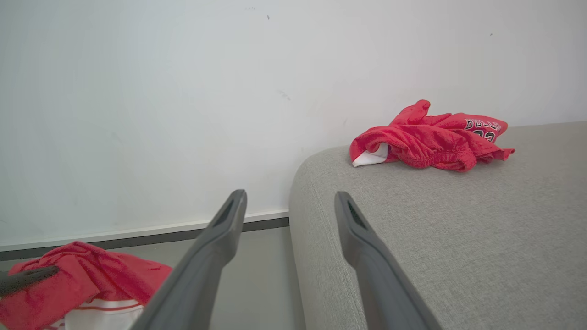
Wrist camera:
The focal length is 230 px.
Give the depth of the surface at (x=57, y=277) relative to the camera.
[A] 113.3 centimeters
[B] 51.9 centimeters
[C] 23.8 centimeters
=> [C]
how far away is the surface at (x=57, y=277) from the surface at (x=396, y=187)
[A] 43.6 centimeters
[B] 79.9 centimeters
=> [A]
Given the surface at (x=396, y=187) and the surface at (x=73, y=171), return the one farther from the camera.
[A] the surface at (x=73, y=171)
[B] the surface at (x=396, y=187)
=> [A]
